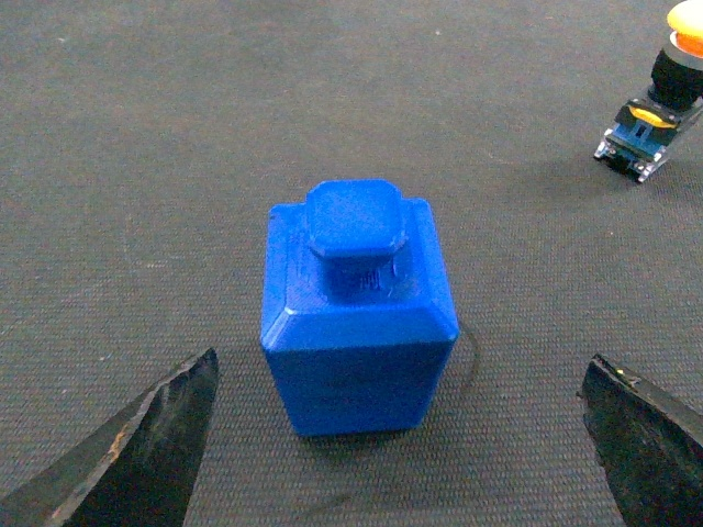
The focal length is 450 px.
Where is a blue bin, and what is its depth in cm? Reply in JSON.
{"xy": [359, 326], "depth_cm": 10.0}
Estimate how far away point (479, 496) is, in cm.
14.3
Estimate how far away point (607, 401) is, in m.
0.09
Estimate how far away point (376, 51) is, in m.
0.33
